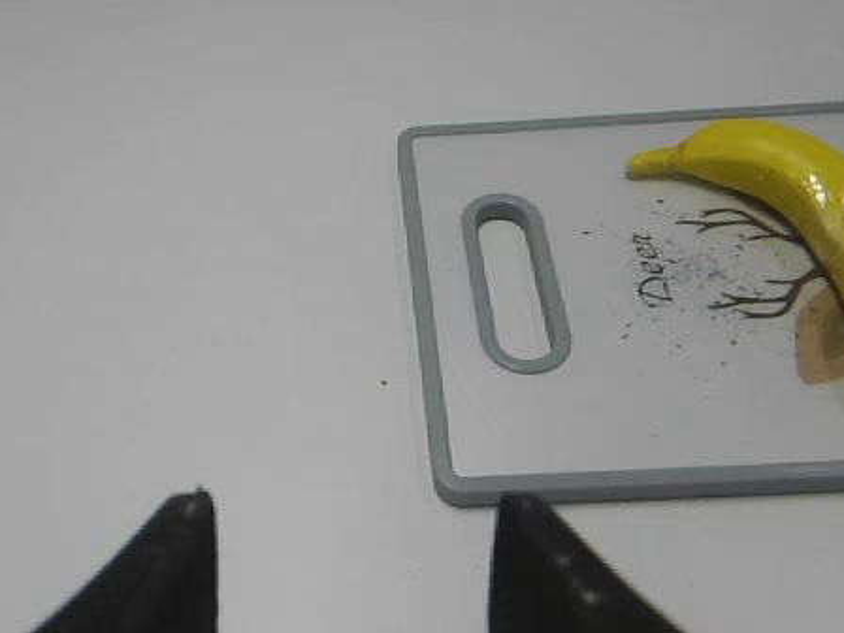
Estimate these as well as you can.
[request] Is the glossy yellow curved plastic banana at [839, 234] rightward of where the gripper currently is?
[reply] Yes.
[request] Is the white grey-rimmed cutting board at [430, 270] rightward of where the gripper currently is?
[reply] Yes.
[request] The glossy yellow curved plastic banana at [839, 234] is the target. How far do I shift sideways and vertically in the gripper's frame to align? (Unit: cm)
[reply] It's 21.8 cm to the right and 3.7 cm down.
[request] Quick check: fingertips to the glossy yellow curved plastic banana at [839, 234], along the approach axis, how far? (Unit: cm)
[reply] Around 29.9 cm to go.
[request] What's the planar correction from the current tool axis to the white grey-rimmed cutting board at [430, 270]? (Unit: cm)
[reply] To line the gripper up with the white grey-rimmed cutting board at [430, 270] in its own frame, it should move 4.1 cm to the right and 6.1 cm down.
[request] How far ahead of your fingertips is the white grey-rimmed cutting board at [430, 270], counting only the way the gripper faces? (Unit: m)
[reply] Looks like 0.323 m.
